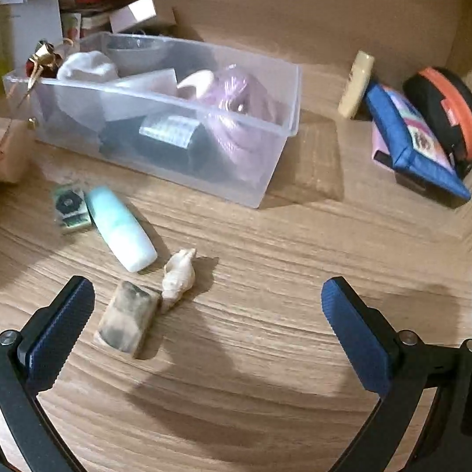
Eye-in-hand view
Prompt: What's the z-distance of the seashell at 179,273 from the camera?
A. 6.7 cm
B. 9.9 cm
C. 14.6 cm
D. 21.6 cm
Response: C. 14.6 cm

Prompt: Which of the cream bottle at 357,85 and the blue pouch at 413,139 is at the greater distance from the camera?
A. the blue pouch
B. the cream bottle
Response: B. the cream bottle

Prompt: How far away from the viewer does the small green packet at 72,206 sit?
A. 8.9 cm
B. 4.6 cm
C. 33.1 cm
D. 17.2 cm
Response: D. 17.2 cm

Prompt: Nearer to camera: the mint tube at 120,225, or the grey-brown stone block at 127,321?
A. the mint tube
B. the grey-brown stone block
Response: B. the grey-brown stone block

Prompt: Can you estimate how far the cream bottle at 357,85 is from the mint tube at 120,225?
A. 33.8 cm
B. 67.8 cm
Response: A. 33.8 cm

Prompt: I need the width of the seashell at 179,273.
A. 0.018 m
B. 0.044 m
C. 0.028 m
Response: A. 0.018 m

